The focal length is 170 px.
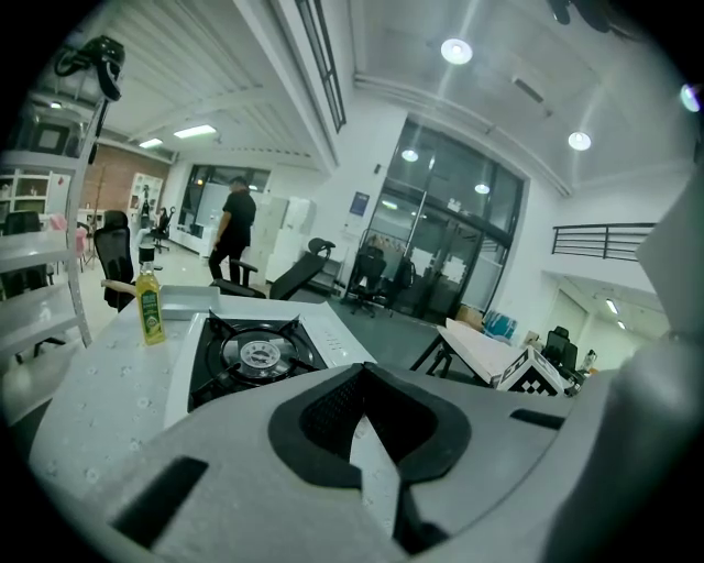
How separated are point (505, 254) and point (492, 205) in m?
1.27

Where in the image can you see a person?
[231,231]

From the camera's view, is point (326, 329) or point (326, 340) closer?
point (326, 340)

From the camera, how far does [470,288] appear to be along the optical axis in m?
3.53

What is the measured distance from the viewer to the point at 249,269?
1275 millimetres

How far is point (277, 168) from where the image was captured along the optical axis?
2932 mm

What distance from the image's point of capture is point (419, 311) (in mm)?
3576

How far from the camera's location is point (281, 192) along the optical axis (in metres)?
3.02

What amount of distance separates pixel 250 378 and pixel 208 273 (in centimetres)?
364.4

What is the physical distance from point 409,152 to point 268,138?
289.7cm

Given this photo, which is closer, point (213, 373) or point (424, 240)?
point (213, 373)

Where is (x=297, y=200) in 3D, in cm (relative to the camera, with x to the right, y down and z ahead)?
(-111.1, -149.4, 274.4)

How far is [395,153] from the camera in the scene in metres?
3.05

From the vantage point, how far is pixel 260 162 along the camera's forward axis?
3015 millimetres

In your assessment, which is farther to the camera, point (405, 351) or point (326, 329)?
point (405, 351)

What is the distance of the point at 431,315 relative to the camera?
3592mm

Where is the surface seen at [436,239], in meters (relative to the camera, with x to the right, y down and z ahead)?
(1.658, -0.939, 3.331)

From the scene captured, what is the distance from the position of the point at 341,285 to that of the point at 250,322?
2885 millimetres
